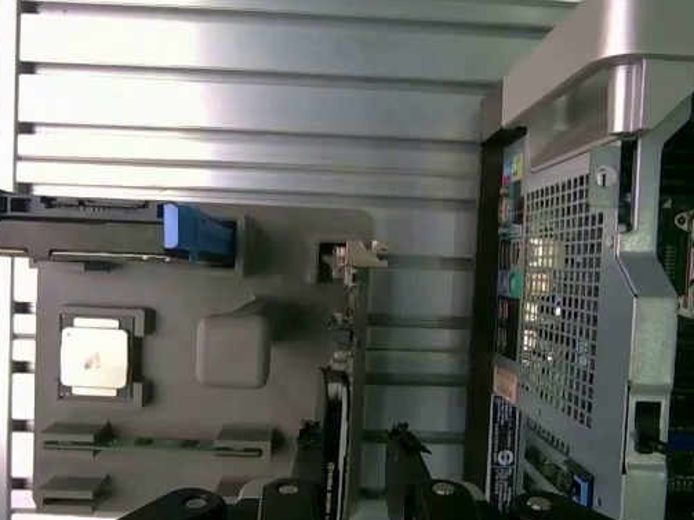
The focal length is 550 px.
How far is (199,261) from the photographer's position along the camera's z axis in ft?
0.85

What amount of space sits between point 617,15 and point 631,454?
16.5cm

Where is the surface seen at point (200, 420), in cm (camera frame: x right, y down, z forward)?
(-9.7, 10.7, 35.5)

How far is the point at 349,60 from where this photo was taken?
36.8 cm

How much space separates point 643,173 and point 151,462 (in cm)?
32.8

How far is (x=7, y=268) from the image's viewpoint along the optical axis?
354 millimetres

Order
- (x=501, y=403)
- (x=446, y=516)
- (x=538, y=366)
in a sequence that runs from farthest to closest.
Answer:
(x=501, y=403) > (x=538, y=366) > (x=446, y=516)

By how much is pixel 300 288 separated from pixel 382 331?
6.3cm

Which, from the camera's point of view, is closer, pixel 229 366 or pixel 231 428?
pixel 229 366

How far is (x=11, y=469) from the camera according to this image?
0.35 m

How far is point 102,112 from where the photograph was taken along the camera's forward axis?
361 millimetres

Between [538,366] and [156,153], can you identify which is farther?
[156,153]

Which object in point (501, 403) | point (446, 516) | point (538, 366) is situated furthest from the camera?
point (501, 403)

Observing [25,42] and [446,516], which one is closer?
[446,516]

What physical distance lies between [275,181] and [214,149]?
46 mm

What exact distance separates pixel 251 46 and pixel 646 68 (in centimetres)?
24.7

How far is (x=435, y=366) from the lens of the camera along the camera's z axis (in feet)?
1.21

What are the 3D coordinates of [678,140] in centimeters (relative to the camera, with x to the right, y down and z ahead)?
(21.5, -7.8, 35.8)

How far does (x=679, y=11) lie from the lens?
0.20 meters

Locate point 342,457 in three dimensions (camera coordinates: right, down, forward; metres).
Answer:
(-0.002, 0.104, 0.283)

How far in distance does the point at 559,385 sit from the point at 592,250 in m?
0.07

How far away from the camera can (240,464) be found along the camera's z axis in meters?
0.35

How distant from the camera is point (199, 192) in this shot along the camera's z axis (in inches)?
14.34
